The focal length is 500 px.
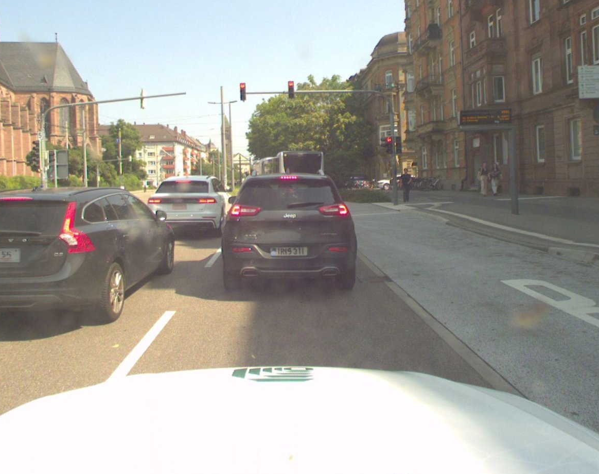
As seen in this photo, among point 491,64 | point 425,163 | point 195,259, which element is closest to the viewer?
point 195,259

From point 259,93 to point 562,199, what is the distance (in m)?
14.0

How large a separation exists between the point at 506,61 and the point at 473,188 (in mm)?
9407

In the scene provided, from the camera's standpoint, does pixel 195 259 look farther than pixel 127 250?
Yes

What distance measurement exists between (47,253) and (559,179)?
81.1ft

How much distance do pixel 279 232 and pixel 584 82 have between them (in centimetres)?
1397

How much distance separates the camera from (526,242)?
1010cm

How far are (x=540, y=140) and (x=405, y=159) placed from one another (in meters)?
34.6

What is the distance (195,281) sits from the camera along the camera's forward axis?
300 inches

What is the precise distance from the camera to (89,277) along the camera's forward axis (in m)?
4.89

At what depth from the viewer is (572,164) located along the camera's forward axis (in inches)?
918

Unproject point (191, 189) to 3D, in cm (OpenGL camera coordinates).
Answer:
(-281, 122, -1253)

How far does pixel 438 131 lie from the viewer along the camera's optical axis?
38816 millimetres

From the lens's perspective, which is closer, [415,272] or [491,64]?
[415,272]

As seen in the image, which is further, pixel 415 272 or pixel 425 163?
pixel 425 163

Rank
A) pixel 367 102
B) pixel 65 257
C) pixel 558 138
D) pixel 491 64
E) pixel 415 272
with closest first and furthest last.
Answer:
pixel 65 257, pixel 415 272, pixel 558 138, pixel 491 64, pixel 367 102

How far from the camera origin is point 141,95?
22.7m

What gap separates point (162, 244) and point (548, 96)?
75.7 ft

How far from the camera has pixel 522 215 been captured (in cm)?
1567

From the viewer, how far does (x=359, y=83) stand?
71.0 m

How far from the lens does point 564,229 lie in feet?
39.4

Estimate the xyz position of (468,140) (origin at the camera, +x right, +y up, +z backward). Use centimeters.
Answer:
(1161, 669, -3512)

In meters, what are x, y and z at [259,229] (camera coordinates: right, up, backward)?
(-0.53, 0.12, -6.35)
